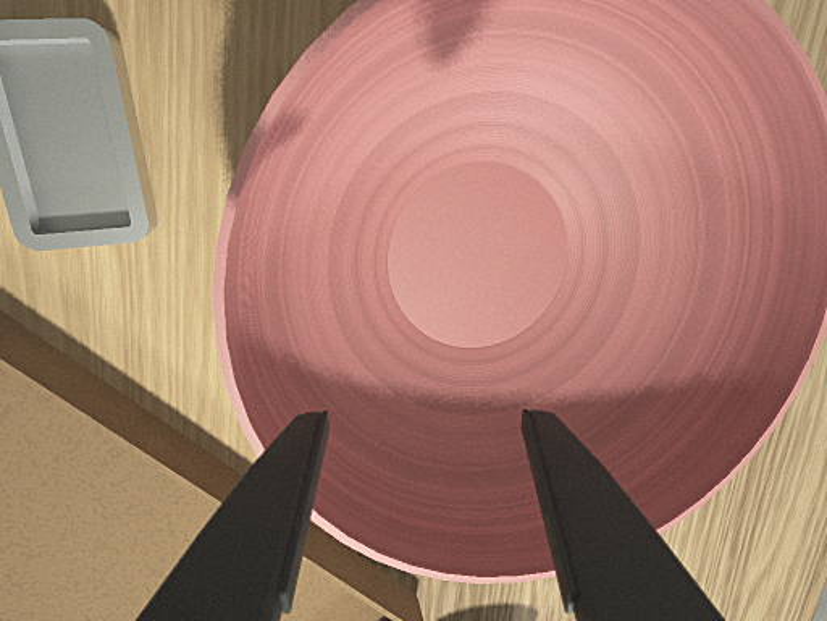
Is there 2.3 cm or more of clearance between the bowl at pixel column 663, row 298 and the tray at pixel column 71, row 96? yes
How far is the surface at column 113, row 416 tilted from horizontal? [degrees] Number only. 90
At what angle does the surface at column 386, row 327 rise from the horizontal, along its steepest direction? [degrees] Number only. 29
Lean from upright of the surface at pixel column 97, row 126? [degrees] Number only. 90
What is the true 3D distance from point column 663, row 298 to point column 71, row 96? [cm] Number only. 24.0
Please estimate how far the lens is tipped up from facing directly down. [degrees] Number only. 21
